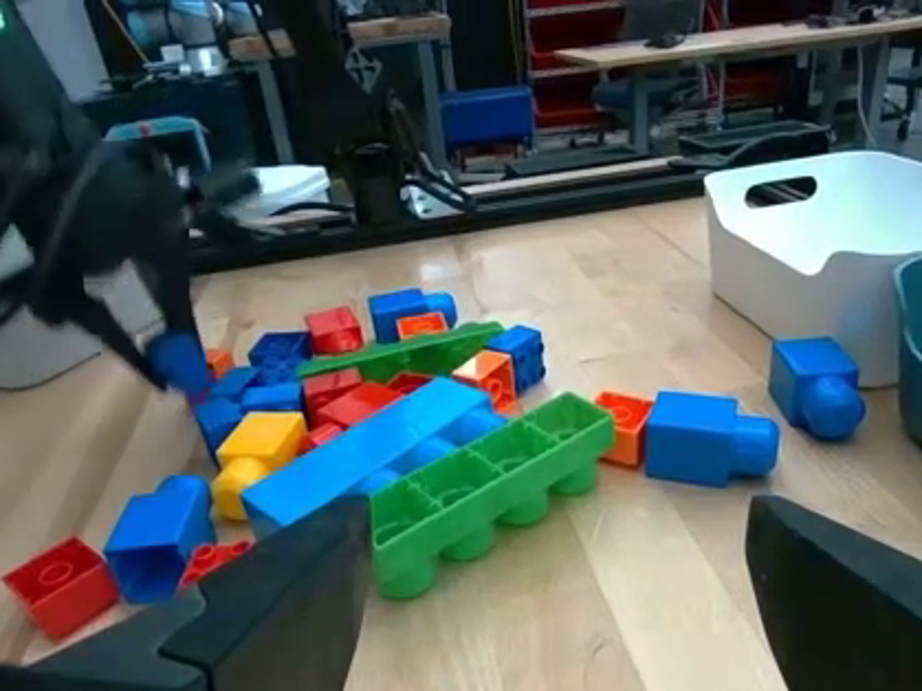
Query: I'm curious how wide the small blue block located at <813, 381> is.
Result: 45 mm
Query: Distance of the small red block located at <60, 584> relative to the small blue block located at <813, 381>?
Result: 359 mm
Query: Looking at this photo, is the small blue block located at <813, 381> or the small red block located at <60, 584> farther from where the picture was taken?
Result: The small blue block
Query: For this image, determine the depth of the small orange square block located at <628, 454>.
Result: 352 mm
